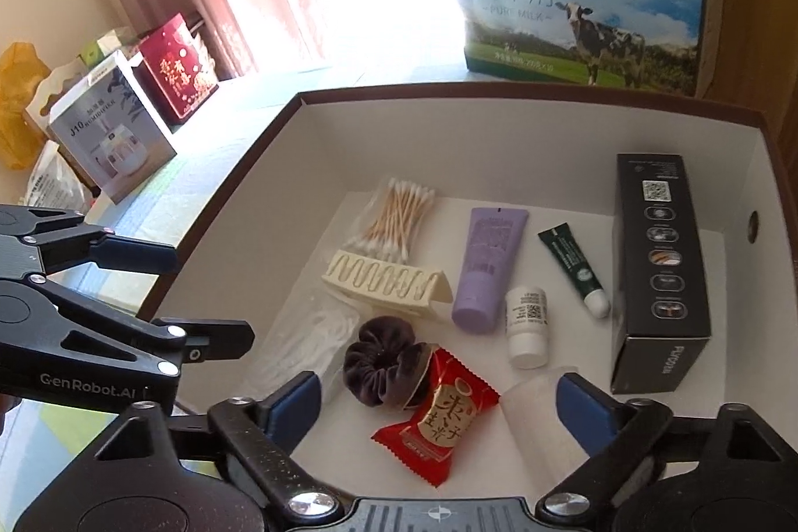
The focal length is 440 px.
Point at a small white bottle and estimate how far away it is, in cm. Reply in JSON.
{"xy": [525, 303], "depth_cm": 27.4}
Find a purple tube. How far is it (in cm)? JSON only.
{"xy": [496, 230], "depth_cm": 32.8}
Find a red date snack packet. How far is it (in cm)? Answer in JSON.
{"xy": [425, 440], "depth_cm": 23.4}
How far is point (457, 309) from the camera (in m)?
0.281
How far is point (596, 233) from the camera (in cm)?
32.1
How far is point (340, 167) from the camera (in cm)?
38.6
